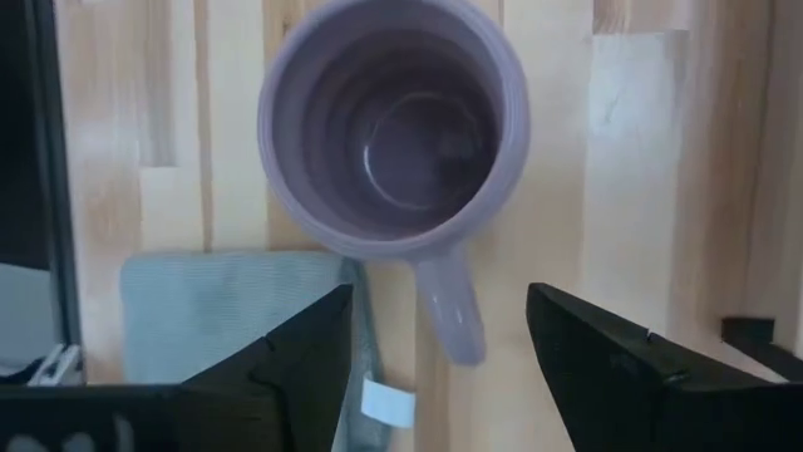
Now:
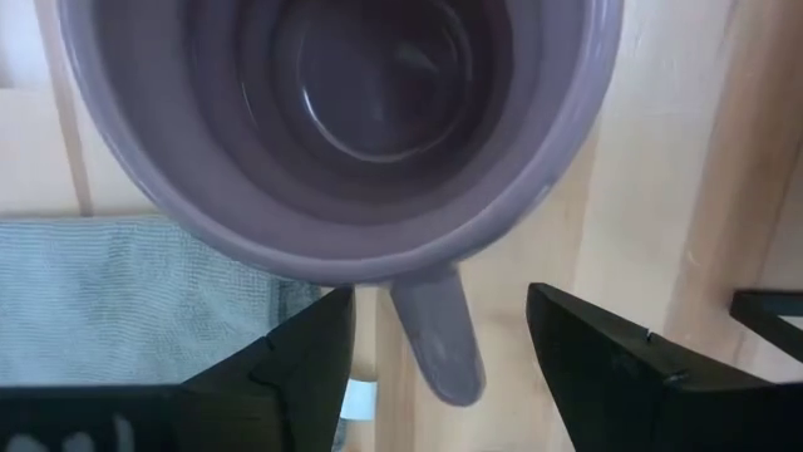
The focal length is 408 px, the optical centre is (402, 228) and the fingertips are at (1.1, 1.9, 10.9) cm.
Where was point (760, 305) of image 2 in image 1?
[749, 333]
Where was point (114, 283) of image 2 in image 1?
[224, 301]
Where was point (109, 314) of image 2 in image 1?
[217, 326]
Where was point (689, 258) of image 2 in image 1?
[675, 289]
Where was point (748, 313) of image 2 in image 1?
[739, 339]
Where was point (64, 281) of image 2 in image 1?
[189, 300]
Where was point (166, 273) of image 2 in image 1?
[260, 294]
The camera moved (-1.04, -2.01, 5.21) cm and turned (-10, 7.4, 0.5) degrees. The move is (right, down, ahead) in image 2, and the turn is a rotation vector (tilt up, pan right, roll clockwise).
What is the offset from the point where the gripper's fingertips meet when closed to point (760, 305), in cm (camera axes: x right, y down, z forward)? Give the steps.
Same point in image 1: (749, 333)
Lens distortion: small
Without the rotation = (749, 333) rotated by (10, -7.4, -0.5) degrees = (660, 251)
Parallax in x = 660 - 760 = -100 px
Pixels from centre = 660 - 402 = 258 px
Depth = (focal length * move right - pixels from centre * move ahead) / parallax = (408 * (-1.04) - 258 * 5.21) / (-100) = (-424.32 - 1344.18) / (-100) = -1768.5 / (-100) = 17.7 cm
Right of the camera: about 15.8 cm
Down from the camera: about 3.4 cm
From the fingertips = (right, down, depth) - fingertips = (15.8, 3.4, 17.7) - (1.1, 1.9, 10.9) = (14.7, 1.5, 6.8) cm
Between the fingers? no
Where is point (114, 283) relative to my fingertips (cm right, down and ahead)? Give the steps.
Same point in image 1: (224, 301)
Lens distortion: small
Without the rotation = (224, 301) rotated by (10, -7.4, -0.5) degrees = (161, 233)
Parallax in y = 233 - 283 = -50 px
Pixels from centre = 233 - 228 = 5 px
Depth = (focal length * move down - pixels from centre * move ahead) / parallax = (408 * (-2.01) - 5 * 5.21) / (-50) = (-820.08 - 26.05) / (-50) = -846.13 / (-50) = 16.9 cm
Right of the camera: about -12.1 cm
Down from the camera: about 2.3 cm
From the fingertips = (right, down, depth) - fingertips = (-12.1, 2.3, 16.9) - (1.1, 1.9, 10.9) = (-13.2, 0.4, 6.0) cm
Between the fingers? no
